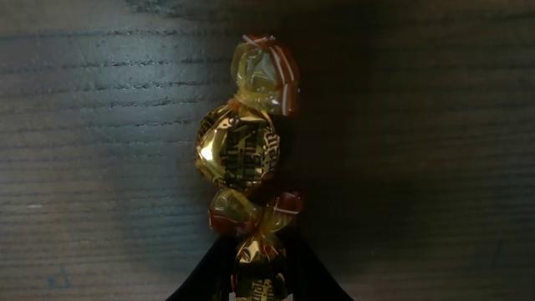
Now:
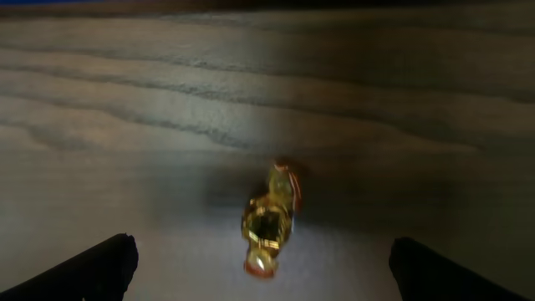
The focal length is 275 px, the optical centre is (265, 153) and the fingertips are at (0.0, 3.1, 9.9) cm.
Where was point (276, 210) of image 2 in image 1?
[252, 118]
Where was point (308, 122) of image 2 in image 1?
out of view
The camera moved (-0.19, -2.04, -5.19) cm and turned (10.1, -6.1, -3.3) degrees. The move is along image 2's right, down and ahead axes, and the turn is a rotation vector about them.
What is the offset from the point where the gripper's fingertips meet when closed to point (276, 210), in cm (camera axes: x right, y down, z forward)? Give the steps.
Same point in image 1: (252, 118)
Lens distortion: small
Corrected for the turn = (252, 118) rotated by (-10.1, 6.1, 3.3) degrees = (282, 167)
Disparity in y = 167 - 210 = -43 px
Pixels from centre = 167 - 153 = 14 px
Depth = (focal length * move down - pixels from centre * move ahead) / disparity = (275 * (-2.04) - 14 * (-5.19)) / (-43) = (-561 - (-72.66)) / (-43) = -488.34 / (-43) = 11.4 cm
Right of the camera = (x - centre x) * depth / focal length = (276 - 265) * 11.4 / 275 = 0.5 cm
Down from the camera = (y - centre y) * depth / focal length = (210 - 153) * 11.4 / 275 = 2.4 cm
From the fingertips = (right, down, depth) - fingertips = (0.5, 2.4, 11.4) - (0.0, 3.1, 9.9) = (0.5, -0.7, 1.5) cm
Is that point where the fingertips would close? no
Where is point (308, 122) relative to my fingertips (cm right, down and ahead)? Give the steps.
Same point in image 1: out of view, so can't triangulate
Estimated depth ≈ 12.0 cm
Right of the camera = (x - centre x) * depth / focal length = (308 - 265) * 12.0 / 275 = 1.9 cm
Down from the camera = (y - centre y) * depth / focal length = (122 - 153) * 12.0 / 275 = -1.4 cm
From the fingertips = (right, down, depth) - fingertips = (1.9, -1.4, 12.0) - (0.0, 3.1, 9.9) = (1.9, -4.5, 2.1) cm
Is that point where the fingertips would close? no
